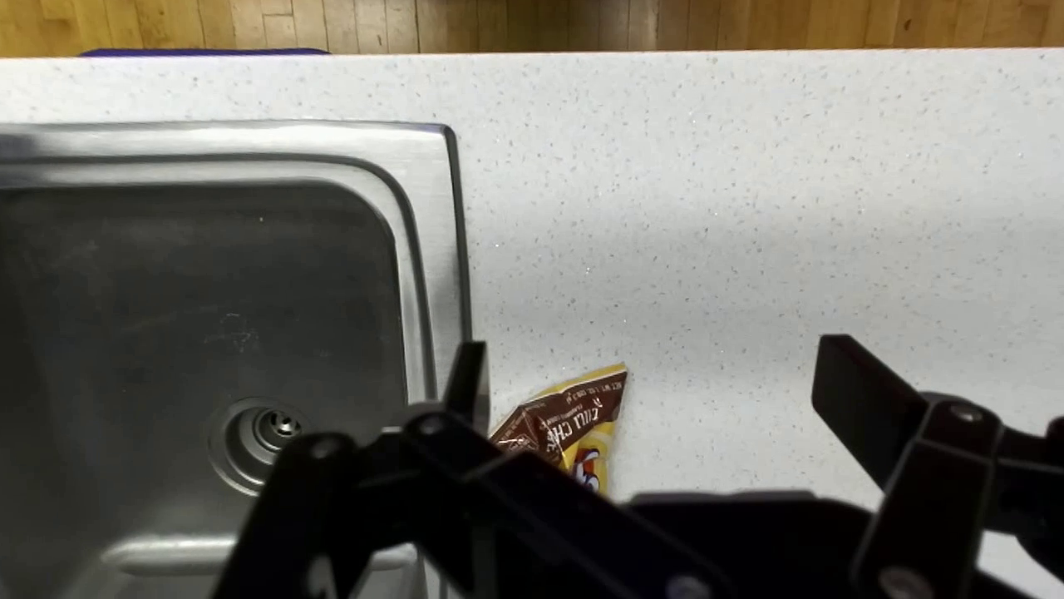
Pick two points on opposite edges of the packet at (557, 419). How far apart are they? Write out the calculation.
Real size ≈ 7.7 cm
Endpoints: (512, 412), (614, 429)
Apparent size = √((614 - 512)² + (429 - 412)²) = 103 px
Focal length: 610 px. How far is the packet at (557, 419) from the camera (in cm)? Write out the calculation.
Distance = focal length × real size / apparent size = 610 × 7.7 / 103 = 45.6 cm
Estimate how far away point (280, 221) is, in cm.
54.0
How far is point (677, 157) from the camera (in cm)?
40.4
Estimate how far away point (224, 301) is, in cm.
56.4
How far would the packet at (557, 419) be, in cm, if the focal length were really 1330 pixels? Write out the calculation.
Distance = focal length × real size / apparent size = 1330 × 7.7 / 103 = 99.4 cm
